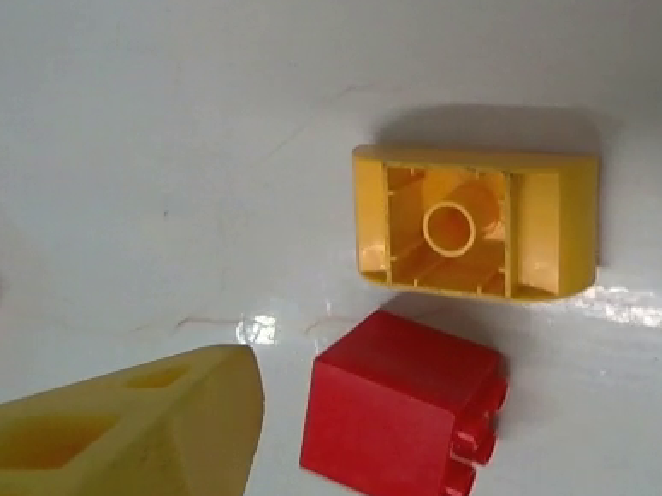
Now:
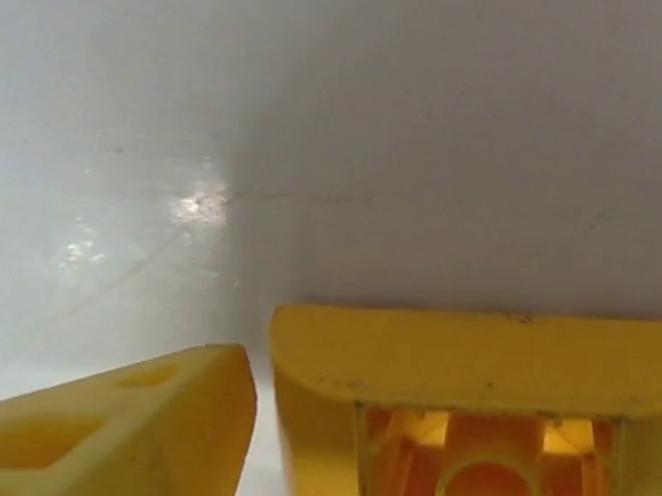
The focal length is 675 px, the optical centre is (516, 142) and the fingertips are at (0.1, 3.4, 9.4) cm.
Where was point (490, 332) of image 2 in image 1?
[463, 149]
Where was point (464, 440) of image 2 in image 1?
[439, 193]
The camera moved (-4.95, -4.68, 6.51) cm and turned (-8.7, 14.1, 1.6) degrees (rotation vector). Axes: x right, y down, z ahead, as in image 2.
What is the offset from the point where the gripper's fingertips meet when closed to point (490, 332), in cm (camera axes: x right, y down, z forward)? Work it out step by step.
Match in image 1: (463, 149)
Lens distortion: small
With the camera's turn undone = (463, 149) rotated by (8.7, -14.1, -1.6) degrees = (286, 47)
Disparity in y = 47 − 332 = -285 px
Pixels from centre = 47 − 142 = -95 px
Depth = (focal length × move down − pixels from centre × move ahead) / disparity = (675 × (-4.68) − (-95) × 6.51) / (-285) = (-3159 − (-618.45)) / (-285) = -2540.55 / (-285) = 8.9 cm
Right of the camera = (x − centre x) × depth / focal length = (490 − 516) × 8.9 / 675 = -0.3 cm
Down from the camera = (y − centre y) × depth / focal length = (332 − 142) × 8.9 / 675 = 2.5 cm
Offset = (right, down, depth) − fingertips = (-0.3, 2.5, 8.9) − (0.1, 3.4, 9.4) = (-0.4, -0.9, -0.5) cm
Between the fingers? yes
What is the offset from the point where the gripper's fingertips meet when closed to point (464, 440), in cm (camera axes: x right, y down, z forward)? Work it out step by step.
Match in image 1: (439, 193)
Lens distortion: small
With the camera's turn undone = (439, 193) rotated by (8.7, -14.1, -1.6) degrees = (262, 94)
Disparity in y = 94 − 440 = -346 px
Pixels from centre = 94 − 142 = -48 px
Depth = (focal length × move down − pixels from centre × move ahead) / disparity = (675 × (-4.68) − (-48) × 6.51) / (-346) = (-3159 − (-312.48)) / (-346) = -2846.52 / (-346) = 8.2 cm
Right of the camera = (x − centre x) × depth / focal length = (464 − 516) × 8.2 / 675 = -0.6 cm
Down from the camera = (y − centre y) × depth / focal length = (440 − 142) × 8.2 / 675 = 3.6 cm
Offset = (right, down, depth) − fingertips = (-0.6, 3.6, 8.2) − (0.1, 3.4, 9.4) = (-0.7, 0.2, -1.2) cm
Between the fingers? yes
